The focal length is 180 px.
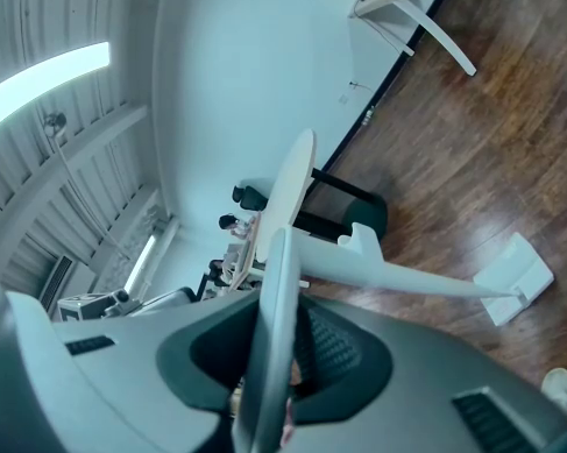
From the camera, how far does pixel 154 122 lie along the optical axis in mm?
1826

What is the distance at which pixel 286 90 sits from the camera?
1555 mm

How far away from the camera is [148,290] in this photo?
3524mm

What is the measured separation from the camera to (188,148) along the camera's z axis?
7.425ft

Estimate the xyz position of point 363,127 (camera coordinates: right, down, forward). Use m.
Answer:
(0.947, -1.114, 1.725)

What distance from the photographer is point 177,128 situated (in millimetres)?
2000

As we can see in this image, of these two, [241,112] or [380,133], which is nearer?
[380,133]

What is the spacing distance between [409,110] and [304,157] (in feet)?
3.688

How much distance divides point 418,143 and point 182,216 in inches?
171.87

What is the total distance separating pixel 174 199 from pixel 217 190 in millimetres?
1203

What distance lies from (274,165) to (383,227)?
1.737 meters

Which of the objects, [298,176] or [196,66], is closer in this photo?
[298,176]

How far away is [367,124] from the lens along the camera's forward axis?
1677 mm

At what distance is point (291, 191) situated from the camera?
3.076 ft

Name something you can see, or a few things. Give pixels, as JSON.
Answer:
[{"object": "dustpan", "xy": [262, 369]}]

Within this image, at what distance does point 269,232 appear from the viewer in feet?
3.846

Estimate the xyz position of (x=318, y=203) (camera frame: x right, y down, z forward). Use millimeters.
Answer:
(487, -317, 2398)

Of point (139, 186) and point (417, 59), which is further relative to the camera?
point (139, 186)
